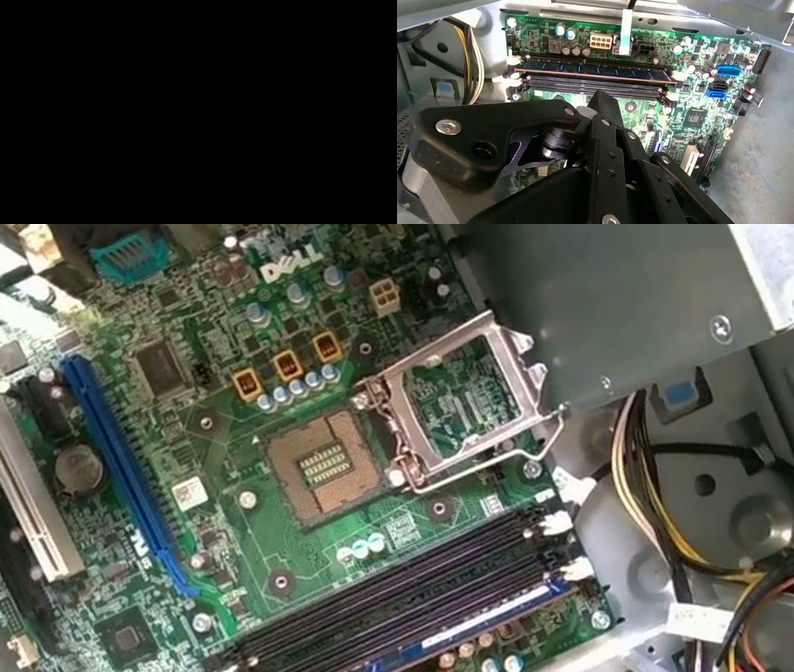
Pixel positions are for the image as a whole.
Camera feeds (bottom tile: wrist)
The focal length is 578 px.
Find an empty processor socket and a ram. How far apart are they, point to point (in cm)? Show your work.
Empty processor socket: pixel (329, 464), depth ≈ 24.5 cm
Ram: pixel (421, 643), depth ≈ 22.5 cm
Gap across the image ≈ 8.1 cm
Depth gap = 24.5 − 22.5 = 2.0 cm
Distance = √(gap across the image² + depth gap²) = √(8.1² + 2.0²) = 8.3 cm
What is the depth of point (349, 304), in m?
0.243
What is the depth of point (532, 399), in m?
0.221
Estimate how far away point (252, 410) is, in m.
0.245
